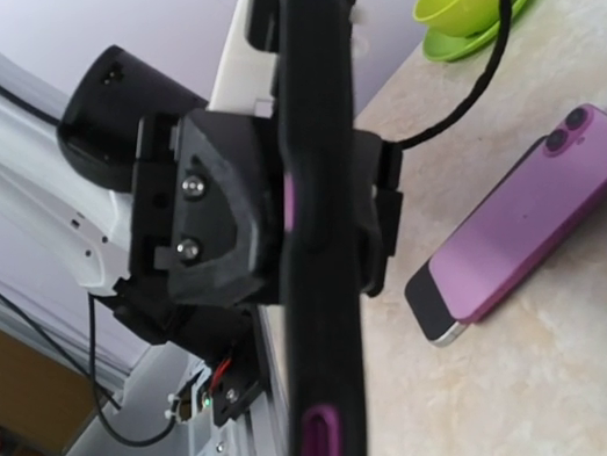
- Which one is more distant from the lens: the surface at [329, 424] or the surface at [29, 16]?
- The surface at [29, 16]
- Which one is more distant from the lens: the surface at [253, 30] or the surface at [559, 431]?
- The surface at [559, 431]
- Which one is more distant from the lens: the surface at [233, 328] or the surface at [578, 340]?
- The surface at [233, 328]
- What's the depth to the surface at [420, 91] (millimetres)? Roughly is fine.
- 593 mm
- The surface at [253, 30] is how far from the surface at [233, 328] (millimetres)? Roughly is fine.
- 413 mm
